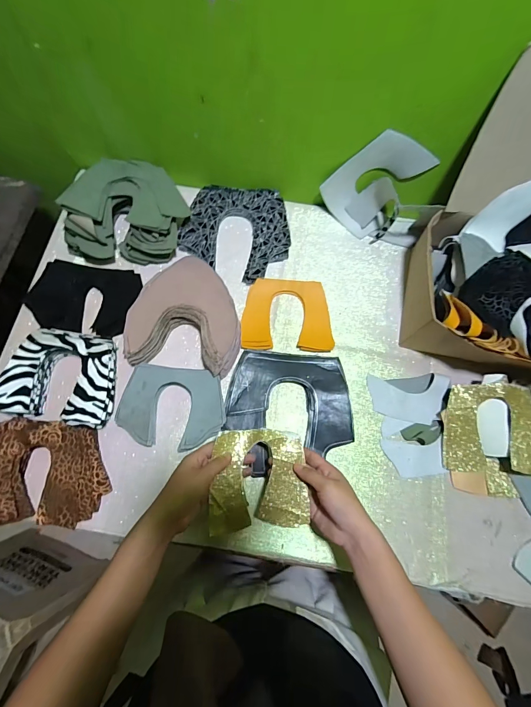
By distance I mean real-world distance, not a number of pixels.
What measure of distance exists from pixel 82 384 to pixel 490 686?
4.455ft

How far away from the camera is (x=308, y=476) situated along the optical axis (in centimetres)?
41.8

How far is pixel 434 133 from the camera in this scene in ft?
1.641

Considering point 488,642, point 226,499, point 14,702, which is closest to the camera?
point 14,702

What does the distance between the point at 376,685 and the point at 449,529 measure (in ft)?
0.686

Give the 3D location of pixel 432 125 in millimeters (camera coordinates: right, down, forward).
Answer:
(247, -338, 494)

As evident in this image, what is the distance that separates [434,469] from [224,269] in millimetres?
466

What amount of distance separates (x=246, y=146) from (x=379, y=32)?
0.735ft

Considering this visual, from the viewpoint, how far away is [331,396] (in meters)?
0.507

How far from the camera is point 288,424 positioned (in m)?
0.517

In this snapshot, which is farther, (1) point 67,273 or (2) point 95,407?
(1) point 67,273

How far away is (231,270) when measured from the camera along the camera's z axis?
1.940 feet

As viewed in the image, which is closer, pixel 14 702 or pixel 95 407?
pixel 14 702

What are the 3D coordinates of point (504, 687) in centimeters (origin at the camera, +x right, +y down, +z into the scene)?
(68.2, 95.3, 95.0)

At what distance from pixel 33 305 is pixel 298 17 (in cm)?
54.4

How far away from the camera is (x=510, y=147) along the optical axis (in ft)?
1.431

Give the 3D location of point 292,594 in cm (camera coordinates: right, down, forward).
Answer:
(3.9, 34.0, 47.1)

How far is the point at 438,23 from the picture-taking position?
16.04 inches

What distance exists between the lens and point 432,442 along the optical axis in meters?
0.503

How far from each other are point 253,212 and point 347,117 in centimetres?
20.6

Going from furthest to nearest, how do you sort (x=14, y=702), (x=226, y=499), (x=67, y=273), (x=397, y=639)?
1. (x=67, y=273)
2. (x=226, y=499)
3. (x=397, y=639)
4. (x=14, y=702)

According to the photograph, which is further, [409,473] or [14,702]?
[409,473]

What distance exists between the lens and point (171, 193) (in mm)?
579
